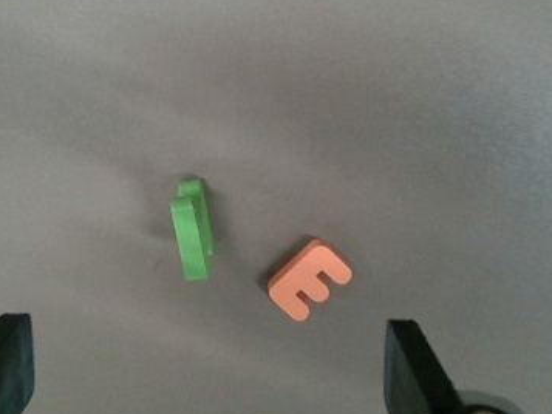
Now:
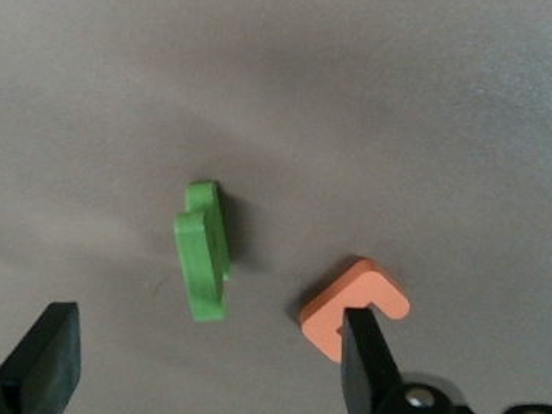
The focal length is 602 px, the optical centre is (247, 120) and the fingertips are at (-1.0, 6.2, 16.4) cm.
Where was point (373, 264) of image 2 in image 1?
[324, 243]
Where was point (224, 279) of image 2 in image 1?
[208, 254]
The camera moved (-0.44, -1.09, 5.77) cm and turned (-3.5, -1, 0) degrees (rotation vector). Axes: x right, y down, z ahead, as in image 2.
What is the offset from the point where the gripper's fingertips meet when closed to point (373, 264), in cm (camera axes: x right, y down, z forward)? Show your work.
In image 1: (324, 243)
Lens distortion: small
Without the rotation = (324, 243) rotated by (3.5, 1, 0) degrees = (334, 205)
Disparity in y = 205 - 264 = -59 px
Pixels from centre = 205 - 120 = 85 px
Depth = (focal length · move down - pixels from centre · move ahead) / disparity = (602 · (-1.09) - 85 · 5.77) / (-59) = (-656.18 - 490.45) / (-59) = -1146.63 / (-59) = 19.4 cm
Right of the camera = (x - centre x) · depth / focal length = (373 - 247) · 19.4 / 602 = 4.1 cm
Down from the camera = (y - centre y) · depth / focal length = (264 - 120) · 19.4 / 602 = 4.6 cm
From the fingertips = (right, down, depth) - fingertips = (4.1, 4.6, 19.4) - (-1.0, 6.2, 16.4) = (5.1, -1.6, 3.0) cm
Would closing now pinch that exact spot? no
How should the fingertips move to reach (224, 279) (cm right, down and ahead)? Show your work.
In image 1: (208, 254)
Lens distortion: small
Without the rotation = (208, 254) rotated by (3.5, 1, 0) degrees = (219, 216)
Disparity in y = 216 - 279 = -63 px
Pixels from centre = 216 - 120 = 96 px
Depth = (focal length · move down - pixels from centre · move ahead) / disparity = (602 · (-1.09) - 96 · 5.77) / (-63) = (-656.18 - 553.92) / (-63) = -1210.1 / (-63) = 19.2 cm
Right of the camera = (x - centre x) · depth / focal length = (224 - 247) · 19.2 / 602 = -0.7 cm
Down from the camera = (y - centre y) · depth / focal length = (279 - 120) · 19.2 / 602 = 5.1 cm
From the fingertips = (right, down, depth) - fingertips = (-0.7, 5.1, 19.2) - (-1.0, 6.2, 16.4) = (0.3, -1.1, 2.8) cm
Would closing now pinch that exact spot? no
